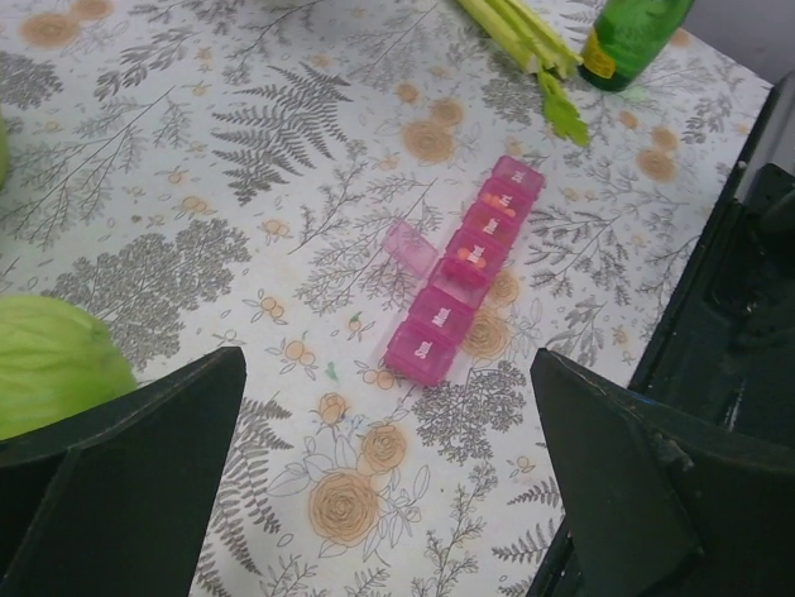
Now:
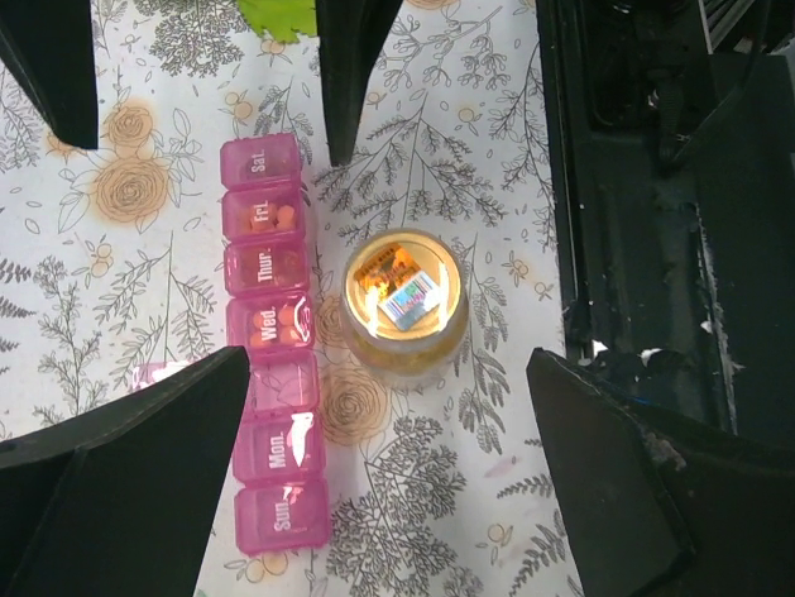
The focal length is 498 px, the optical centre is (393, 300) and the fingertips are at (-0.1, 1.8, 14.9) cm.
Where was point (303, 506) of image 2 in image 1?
[437, 354]
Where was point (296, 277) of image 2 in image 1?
[502, 244]
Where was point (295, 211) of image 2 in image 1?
[517, 216]
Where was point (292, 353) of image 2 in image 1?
[474, 277]
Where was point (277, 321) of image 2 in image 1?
[481, 256]
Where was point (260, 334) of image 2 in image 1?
[468, 255]
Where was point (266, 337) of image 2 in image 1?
[469, 258]
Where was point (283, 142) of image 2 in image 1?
[536, 177]
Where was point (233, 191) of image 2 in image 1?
[495, 179]
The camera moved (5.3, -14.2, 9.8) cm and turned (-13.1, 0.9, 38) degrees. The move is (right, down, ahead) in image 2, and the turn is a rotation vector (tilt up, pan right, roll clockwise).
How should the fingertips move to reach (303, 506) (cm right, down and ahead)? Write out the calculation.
In image 1: (437, 354)
Lens distortion: small
Without the rotation = (437, 354) rotated by (13.1, -0.9, -38) degrees = (417, 211)
Shift in y = 211 - 506 = -295 px
Pixels from centre = 211 - 300 = -89 px
Depth = (focal length * move down - pixels from centre * move ahead) / shift = (498 * (-14.2) - (-89) * 9.8) / (-295) = (-7071.6 - (-872.2)) / (-295) = -6199.4 / (-295) = 21.0 cm
Right of the camera = (x - centre x) * depth / focal length = (303 - 393) * 21.0 / 498 = -3.8 cm
Down from the camera = (y - centre y) * depth / focal length = (506 - 300) * 21.0 / 498 = 8.7 cm
From the fingertips = (right, down, depth) - fingertips = (-3.8, 8.7, 21.0) - (-0.1, 1.8, 14.9) = (-3.7, 6.9, 6.1) cm
Between the fingers? no
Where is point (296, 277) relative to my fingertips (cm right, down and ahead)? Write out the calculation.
In image 1: (502, 244)
Lens distortion: small
Without the rotation = (502, 244) rotated by (13.1, -0.9, -38) degrees = (402, 74)
Shift in y = 74 - 277 = -203 px
Pixels from centre = 74 - 300 = -226 px
Depth = (focal length * move down - pixels from centre * move ahead) / shift = (498 * (-14.2) - (-226) * 9.8) / (-203) = (-7071.6 - (-2214.8)) / (-203) = -4856.8 / (-203) = 23.9 cm
Right of the camera = (x - centre x) * depth / focal length = (296 - 393) * 23.9 / 498 = -4.7 cm
Down from the camera = (y - centre y) * depth / focal length = (277 - 300) * 23.9 / 498 = -1.1 cm
From the fingertips = (right, down, depth) - fingertips = (-4.7, -1.1, 23.9) - (-0.1, 1.8, 14.9) = (-4.6, -2.9, 9.0) cm
Between the fingers? no
